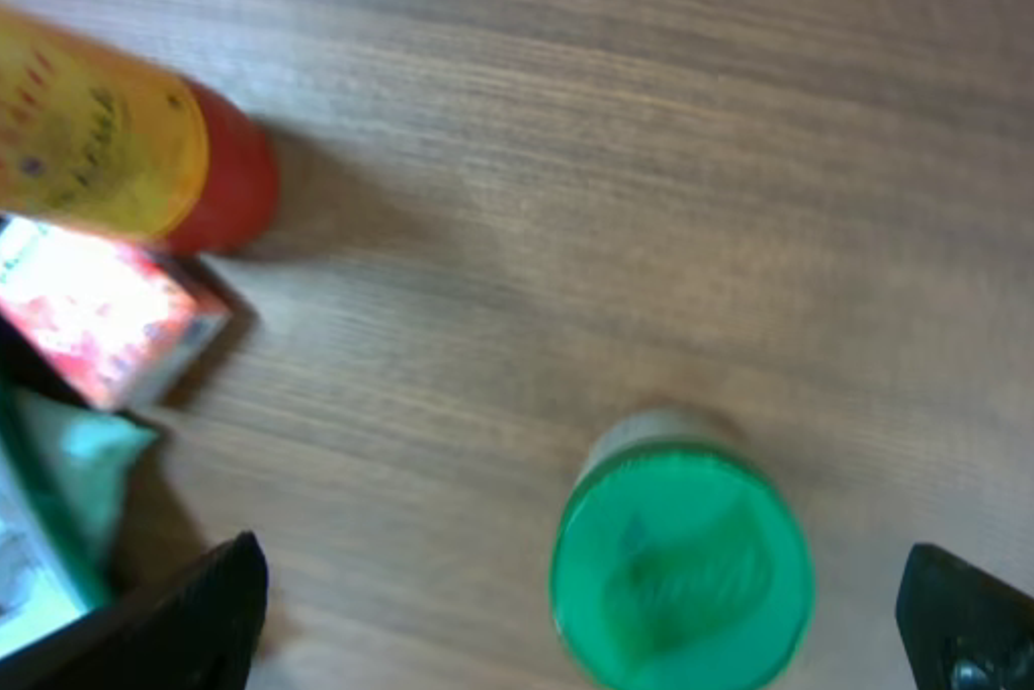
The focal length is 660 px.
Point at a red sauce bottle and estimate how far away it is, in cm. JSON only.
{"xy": [92, 144], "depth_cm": 17.0}
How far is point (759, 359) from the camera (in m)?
0.24
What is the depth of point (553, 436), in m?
0.25
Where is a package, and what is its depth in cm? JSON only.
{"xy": [106, 306], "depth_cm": 23.6}
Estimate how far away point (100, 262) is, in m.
0.24
